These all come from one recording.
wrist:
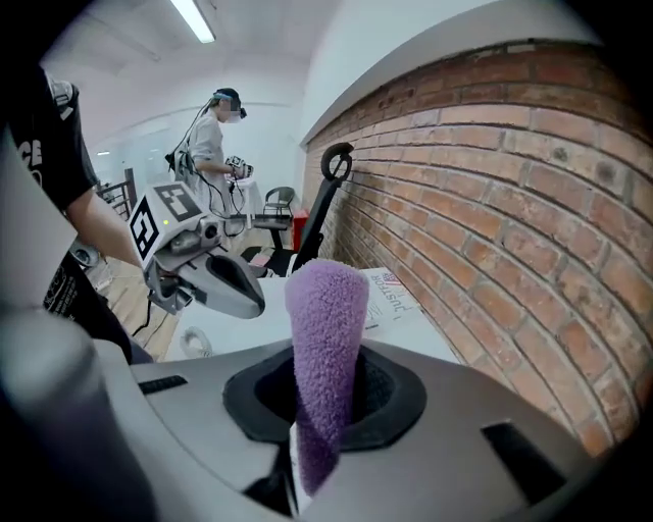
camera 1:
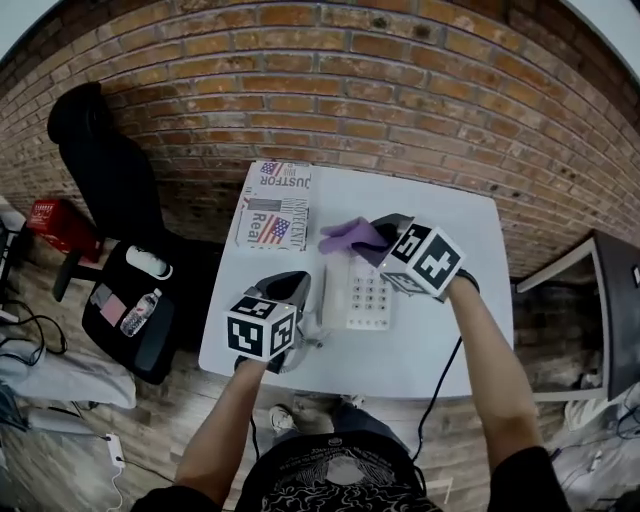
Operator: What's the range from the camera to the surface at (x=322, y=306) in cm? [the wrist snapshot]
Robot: About 6.9 cm.
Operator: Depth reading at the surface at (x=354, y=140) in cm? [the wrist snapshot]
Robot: About 73.9 cm.
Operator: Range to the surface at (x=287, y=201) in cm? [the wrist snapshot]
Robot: About 278.9 cm.
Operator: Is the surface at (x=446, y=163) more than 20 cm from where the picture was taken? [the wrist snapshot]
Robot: Yes.
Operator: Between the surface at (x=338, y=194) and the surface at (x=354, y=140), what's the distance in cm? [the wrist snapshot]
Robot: About 35.7 cm.
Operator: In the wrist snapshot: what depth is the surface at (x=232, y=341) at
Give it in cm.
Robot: About 24.8 cm.
